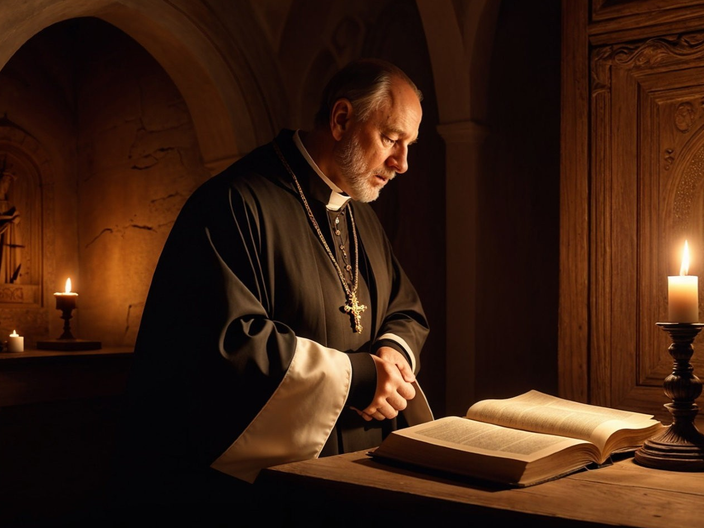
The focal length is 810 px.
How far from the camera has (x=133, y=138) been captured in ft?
18.6

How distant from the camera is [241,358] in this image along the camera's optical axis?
201 cm

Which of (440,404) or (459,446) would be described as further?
(440,404)

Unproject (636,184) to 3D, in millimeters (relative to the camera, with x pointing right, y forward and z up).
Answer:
(945, 2726, 264)

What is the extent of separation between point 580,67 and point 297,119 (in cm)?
232

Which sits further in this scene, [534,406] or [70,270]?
[70,270]

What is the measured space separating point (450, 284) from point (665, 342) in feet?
5.50

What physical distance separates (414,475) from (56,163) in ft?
16.3

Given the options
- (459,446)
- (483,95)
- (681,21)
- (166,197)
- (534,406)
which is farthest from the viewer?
(166,197)

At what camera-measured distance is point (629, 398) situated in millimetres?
2679

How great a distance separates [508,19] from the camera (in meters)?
4.41

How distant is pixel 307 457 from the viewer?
2037 mm

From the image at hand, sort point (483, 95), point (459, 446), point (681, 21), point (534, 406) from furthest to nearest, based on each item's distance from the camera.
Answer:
point (483, 95) → point (681, 21) → point (534, 406) → point (459, 446)

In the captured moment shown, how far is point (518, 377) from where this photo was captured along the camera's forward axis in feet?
14.4

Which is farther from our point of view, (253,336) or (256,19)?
(256,19)

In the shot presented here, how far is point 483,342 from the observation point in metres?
4.25

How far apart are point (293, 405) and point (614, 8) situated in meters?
1.76

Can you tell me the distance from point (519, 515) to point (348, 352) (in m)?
1.15

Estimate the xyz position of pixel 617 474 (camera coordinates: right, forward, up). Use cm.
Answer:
(55, 171, -44)

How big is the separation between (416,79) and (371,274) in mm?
2250

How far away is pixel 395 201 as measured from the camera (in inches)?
188

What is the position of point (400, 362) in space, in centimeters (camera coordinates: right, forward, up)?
(14, 232, -28)

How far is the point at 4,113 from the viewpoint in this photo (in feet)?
18.1
